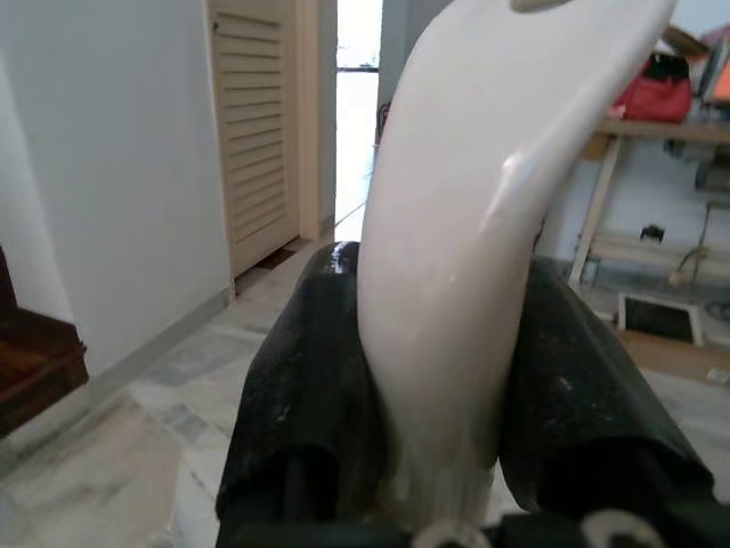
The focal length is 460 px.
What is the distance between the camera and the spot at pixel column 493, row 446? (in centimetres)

approx. 6.7 centimetres

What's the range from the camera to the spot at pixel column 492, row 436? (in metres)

approx. 0.065 metres

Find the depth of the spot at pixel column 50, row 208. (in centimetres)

approx. 95.3 centimetres

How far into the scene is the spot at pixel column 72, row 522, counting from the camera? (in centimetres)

approx. 87.4 centimetres

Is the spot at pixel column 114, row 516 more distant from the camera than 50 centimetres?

yes

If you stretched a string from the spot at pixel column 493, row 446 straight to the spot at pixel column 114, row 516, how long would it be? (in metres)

approx. 1.061 metres

